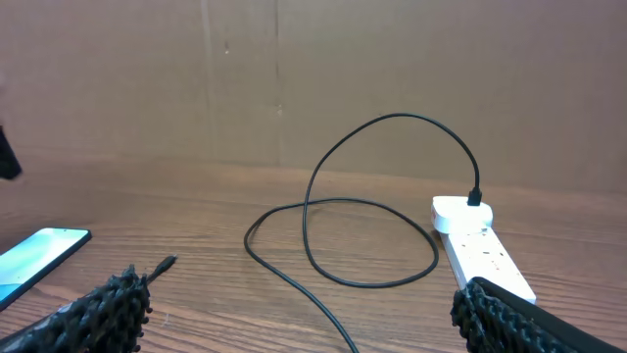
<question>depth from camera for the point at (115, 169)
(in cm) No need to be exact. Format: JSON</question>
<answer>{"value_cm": 65}</answer>
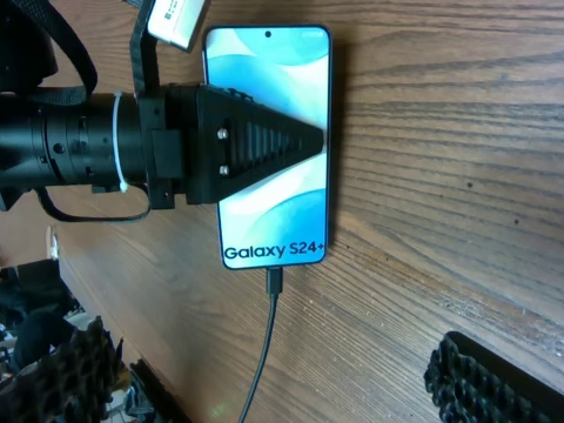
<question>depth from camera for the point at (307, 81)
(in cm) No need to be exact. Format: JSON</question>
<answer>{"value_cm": 23}</answer>
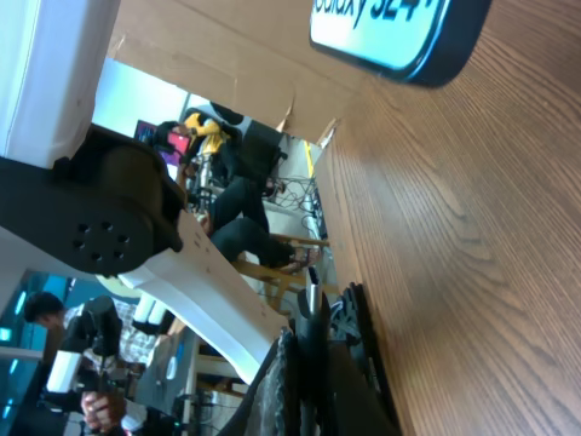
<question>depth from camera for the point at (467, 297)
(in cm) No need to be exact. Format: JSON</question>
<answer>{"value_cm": 40}</answer>
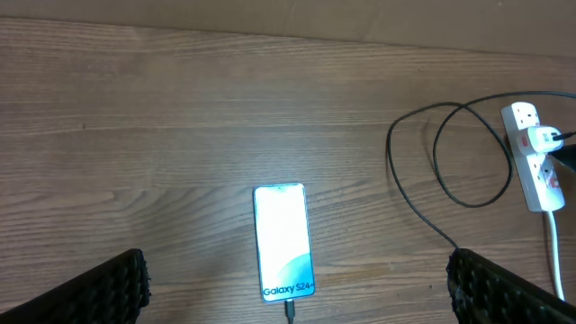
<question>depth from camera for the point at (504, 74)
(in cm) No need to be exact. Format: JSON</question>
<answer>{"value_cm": 60}</answer>
